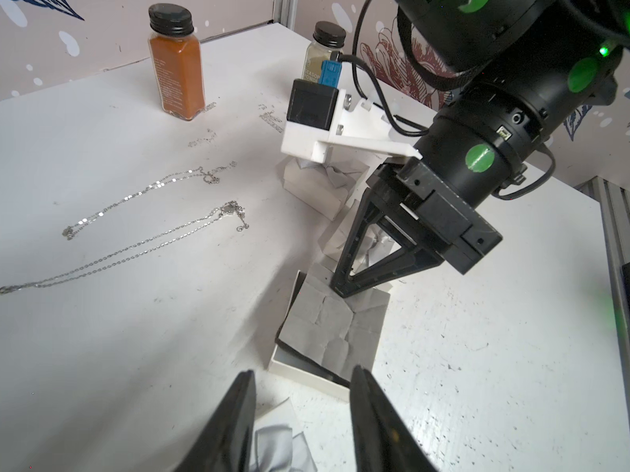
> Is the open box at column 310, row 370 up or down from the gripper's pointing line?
Down
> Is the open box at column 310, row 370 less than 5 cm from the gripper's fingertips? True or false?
False
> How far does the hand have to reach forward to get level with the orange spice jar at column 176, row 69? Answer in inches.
11.1 in
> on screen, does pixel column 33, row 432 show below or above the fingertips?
Below
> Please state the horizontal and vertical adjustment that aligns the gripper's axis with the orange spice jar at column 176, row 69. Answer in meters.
Left 0.141 m; up 0.105 m
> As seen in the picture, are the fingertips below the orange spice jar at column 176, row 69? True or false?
True
